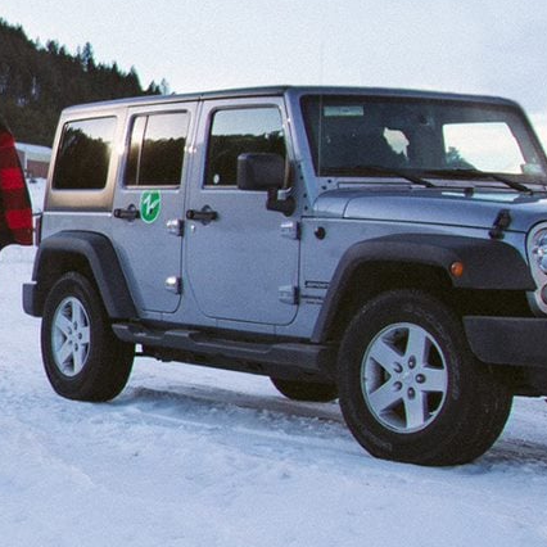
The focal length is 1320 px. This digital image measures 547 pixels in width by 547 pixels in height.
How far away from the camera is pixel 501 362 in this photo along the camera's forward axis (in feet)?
19.0

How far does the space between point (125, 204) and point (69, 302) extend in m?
0.79

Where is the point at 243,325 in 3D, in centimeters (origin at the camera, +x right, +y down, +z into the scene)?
(-17, 29, 738)

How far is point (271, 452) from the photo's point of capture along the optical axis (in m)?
6.55

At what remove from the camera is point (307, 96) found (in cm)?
719

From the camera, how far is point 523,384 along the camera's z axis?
20.0 feet

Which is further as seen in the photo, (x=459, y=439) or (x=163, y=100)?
(x=163, y=100)

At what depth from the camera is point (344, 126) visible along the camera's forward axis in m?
7.14

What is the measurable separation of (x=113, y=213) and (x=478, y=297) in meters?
3.10

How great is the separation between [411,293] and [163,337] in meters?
2.05

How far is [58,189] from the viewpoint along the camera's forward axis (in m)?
9.14

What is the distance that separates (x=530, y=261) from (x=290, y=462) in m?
1.44

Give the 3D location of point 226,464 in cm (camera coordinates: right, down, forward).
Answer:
(-22, 90, 623)

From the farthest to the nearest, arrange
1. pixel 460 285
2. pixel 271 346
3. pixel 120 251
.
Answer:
pixel 120 251 > pixel 271 346 > pixel 460 285

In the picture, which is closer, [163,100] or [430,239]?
[430,239]

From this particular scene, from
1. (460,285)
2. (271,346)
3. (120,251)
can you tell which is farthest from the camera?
(120,251)

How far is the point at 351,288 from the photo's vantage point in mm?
6672

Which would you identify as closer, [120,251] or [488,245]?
[488,245]

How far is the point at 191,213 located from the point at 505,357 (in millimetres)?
2500

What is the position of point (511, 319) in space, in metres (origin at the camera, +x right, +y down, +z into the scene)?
(1.03, 0.20, 5.78)

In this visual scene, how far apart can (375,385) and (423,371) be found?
33 centimetres

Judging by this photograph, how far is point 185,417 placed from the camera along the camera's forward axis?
25.5 feet

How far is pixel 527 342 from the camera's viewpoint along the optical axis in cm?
575
